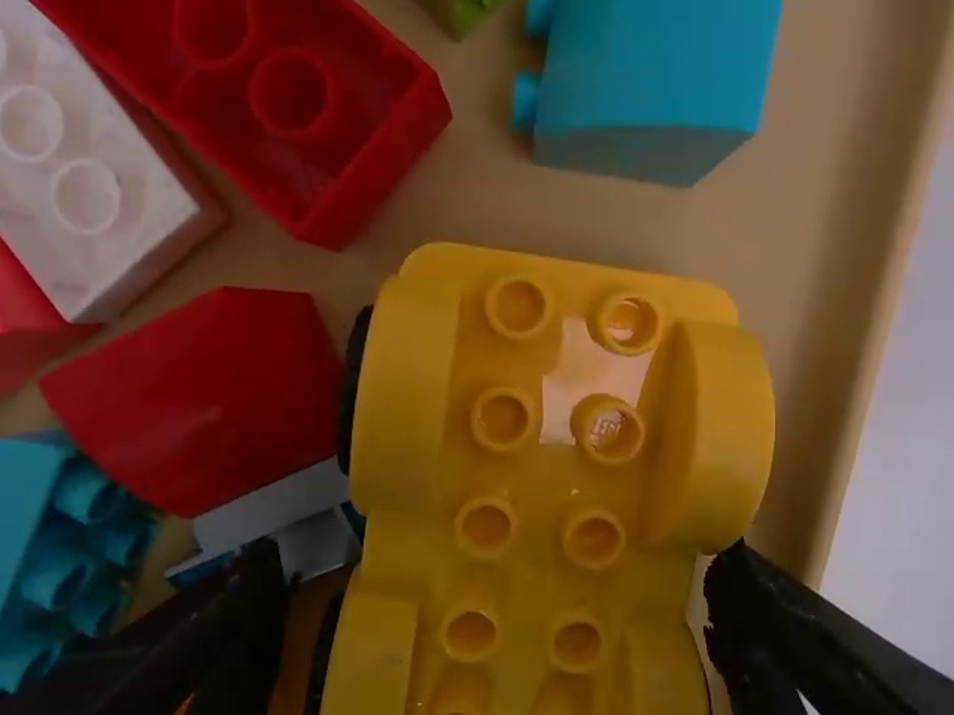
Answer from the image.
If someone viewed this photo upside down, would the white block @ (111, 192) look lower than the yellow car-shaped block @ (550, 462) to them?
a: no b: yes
b
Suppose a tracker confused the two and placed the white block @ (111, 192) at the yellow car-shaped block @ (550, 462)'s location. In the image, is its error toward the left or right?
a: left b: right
b
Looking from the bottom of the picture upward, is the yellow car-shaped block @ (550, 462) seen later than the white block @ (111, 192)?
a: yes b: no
b
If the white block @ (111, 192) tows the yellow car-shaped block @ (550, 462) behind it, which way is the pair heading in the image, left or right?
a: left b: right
a
